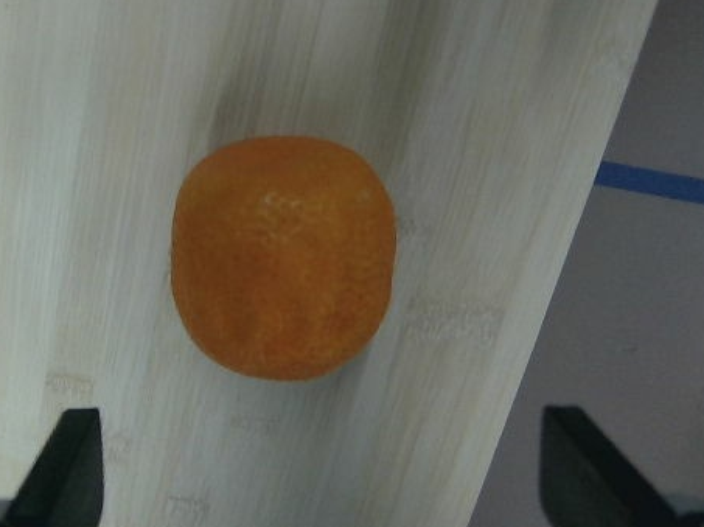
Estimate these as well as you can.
From the wrist camera view, how far is the orange at x=283, y=230 from the fingertips? Tell me briefly. -> Around 5.6 cm to the orange at x=283, y=230.
